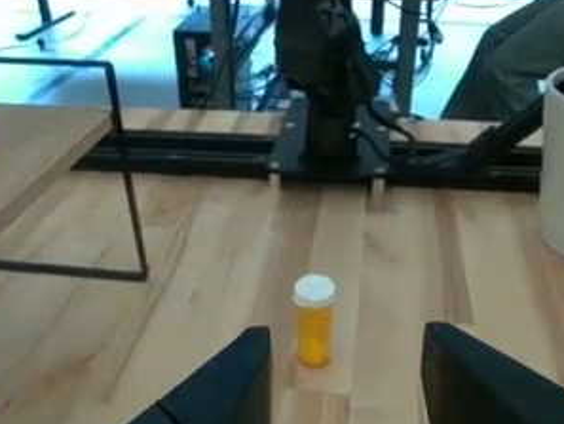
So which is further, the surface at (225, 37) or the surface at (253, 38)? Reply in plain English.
Of the surface at (225, 37) and the surface at (253, 38), the one with the larger depth is the surface at (253, 38).
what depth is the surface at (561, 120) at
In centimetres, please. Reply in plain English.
The camera is separated from the surface at (561, 120) by 48.6 cm.
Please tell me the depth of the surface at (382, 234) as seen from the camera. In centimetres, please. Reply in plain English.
The distance from the camera to the surface at (382, 234) comes out to 56.5 cm.
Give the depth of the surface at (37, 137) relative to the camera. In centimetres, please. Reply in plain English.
Relative to the camera, the surface at (37, 137) sits at a depth of 39.7 cm.
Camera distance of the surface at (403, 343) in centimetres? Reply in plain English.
The surface at (403, 343) appears at a camera distance of 43.8 cm.
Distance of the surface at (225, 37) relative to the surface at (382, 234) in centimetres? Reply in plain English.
The estimated distance from the surface at (225, 37) to the surface at (382, 234) is 159.5 cm.
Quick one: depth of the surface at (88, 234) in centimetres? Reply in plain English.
The image puts the surface at (88, 234) at a depth of 57.2 cm.
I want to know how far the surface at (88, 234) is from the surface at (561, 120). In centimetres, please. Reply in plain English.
The actual distance between the surface at (88, 234) and the surface at (561, 120) is close to 42.0 cm.
